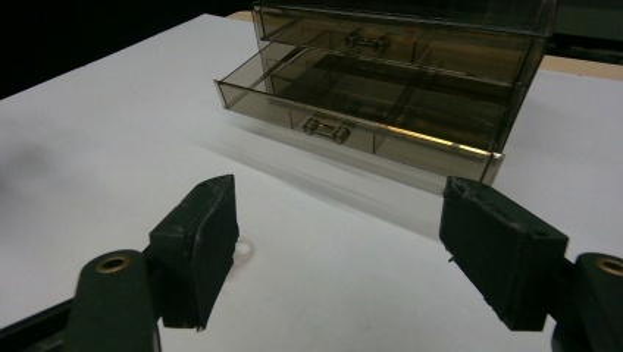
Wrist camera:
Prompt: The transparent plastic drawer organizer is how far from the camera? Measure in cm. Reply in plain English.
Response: Depth: 25.3 centimeters.

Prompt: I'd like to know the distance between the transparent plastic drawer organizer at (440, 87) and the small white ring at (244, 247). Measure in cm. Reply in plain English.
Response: My estimate is 19.4 centimeters.

